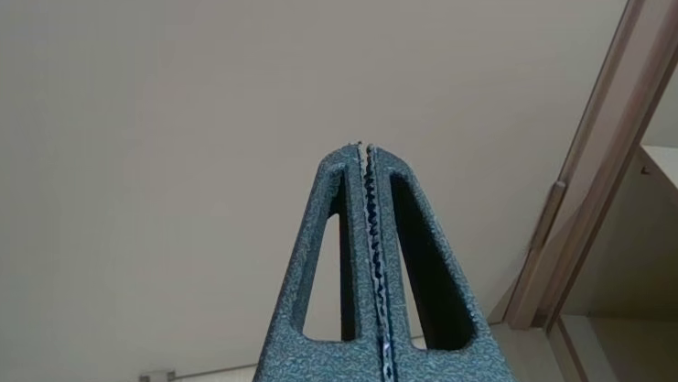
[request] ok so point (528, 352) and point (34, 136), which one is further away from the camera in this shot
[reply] point (528, 352)
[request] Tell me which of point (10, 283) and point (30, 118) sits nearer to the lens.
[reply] point (30, 118)
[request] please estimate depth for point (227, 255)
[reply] approximately 74.7 cm
